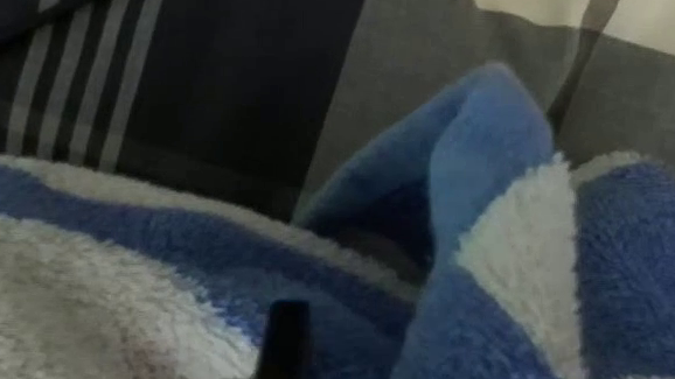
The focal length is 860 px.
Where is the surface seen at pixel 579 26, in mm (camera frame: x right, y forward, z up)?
(77, 272, 52)

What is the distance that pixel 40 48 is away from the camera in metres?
0.28

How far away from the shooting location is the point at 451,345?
13.9 cm

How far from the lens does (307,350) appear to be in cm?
14.0

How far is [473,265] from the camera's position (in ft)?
0.48

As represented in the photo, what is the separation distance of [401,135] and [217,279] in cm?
5.8

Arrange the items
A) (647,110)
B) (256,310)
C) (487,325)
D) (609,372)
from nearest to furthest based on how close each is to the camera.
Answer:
(487,325)
(256,310)
(609,372)
(647,110)

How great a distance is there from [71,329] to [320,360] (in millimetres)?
48

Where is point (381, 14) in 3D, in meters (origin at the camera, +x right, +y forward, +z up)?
(0.014, 0.273, 0.055)

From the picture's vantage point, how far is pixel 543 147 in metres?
0.16

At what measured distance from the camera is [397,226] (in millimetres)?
216

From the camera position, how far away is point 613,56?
27.3 cm

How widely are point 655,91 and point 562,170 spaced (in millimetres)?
130

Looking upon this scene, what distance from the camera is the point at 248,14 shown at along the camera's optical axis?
0.28 meters

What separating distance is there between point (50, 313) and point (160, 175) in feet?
0.44

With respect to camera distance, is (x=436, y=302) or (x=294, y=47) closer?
(x=436, y=302)

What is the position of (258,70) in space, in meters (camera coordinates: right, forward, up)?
(-0.025, 0.276, 0.038)

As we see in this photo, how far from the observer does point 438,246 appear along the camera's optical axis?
159mm

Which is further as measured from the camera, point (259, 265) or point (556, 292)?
point (259, 265)

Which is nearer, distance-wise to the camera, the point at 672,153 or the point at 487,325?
the point at 487,325

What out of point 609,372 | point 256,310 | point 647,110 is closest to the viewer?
point 256,310

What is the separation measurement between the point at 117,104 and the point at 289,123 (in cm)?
5.6

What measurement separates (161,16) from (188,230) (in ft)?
0.32
